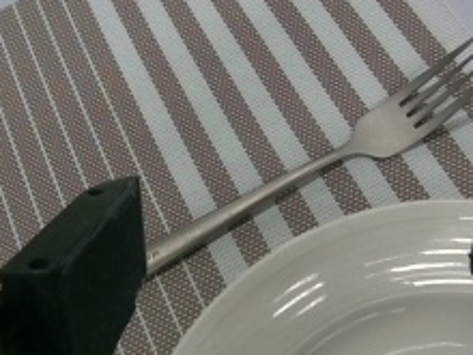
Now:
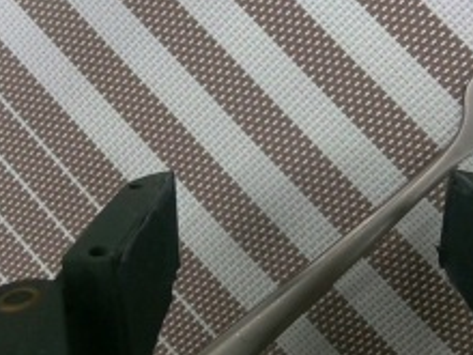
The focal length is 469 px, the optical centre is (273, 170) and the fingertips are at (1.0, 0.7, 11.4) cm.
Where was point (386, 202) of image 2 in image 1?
[296, 172]
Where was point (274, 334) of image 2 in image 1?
[207, 239]
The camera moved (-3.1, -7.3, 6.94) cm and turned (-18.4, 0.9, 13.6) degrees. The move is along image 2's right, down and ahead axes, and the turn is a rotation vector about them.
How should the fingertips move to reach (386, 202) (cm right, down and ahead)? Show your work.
Match in image 1: (296, 172)
Lens distortion: small
Corrected for the turn = (296, 172) rotated by (18.4, -0.9, -13.6) degrees = (271, 13)
Disparity in y = 13 − 202 = -189 px
Pixels from centre = 13 − 170 = -157 px
Depth = (focal length × move down − pixels from centre × move ahead) / disparity = (469 × (-7.3) − (-157) × 6.94) / (-189) = (-3423.7 − (-1089.58)) / (-189) = -2334.12 / (-189) = 12.3 cm
Right of the camera = (x − centre x) × depth / focal length = (386 − 273) × 12.3 / 469 = 3.0 cm
Down from the camera = (y − centre y) × depth / focal length = (202 − 170) × 12.3 / 469 = 0.8 cm
Offset = (right, down, depth) − fingertips = (3.0, 0.8, 12.3) − (1.0, 0.7, 11.4) = (2.0, 0.1, 0.9) cm
Between the fingers? maybe
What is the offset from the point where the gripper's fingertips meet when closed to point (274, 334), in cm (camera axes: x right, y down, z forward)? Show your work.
Match in image 1: (207, 239)
Lens distortion: small
Corrected for the turn = (207, 239) rotated by (18.4, -0.9, -13.6) degrees = (200, 103)
Disparity in y = 103 − 334 = -231 px
Pixels from centre = 103 − 170 = -67 px
Depth = (focal length × move down − pixels from centre × move ahead) / disparity = (469 × (-7.3) − (-67) × 6.94) / (-231) = (-3423.7 − (-464.98)) / (-231) = -2958.72 / (-231) = 12.8 cm
Right of the camera = (x − centre x) × depth / focal length = (274 − 273) × 12.8 / 469 = 0.0 cm
Down from the camera = (y − centre y) × depth / focal length = (334 − 170) × 12.8 / 469 = 4.5 cm
Offset = (right, down, depth) − fingertips = (0.0, 4.5, 12.8) − (1.0, 0.7, 11.4) = (-1.0, 3.8, 1.4) cm
Between the fingers? no
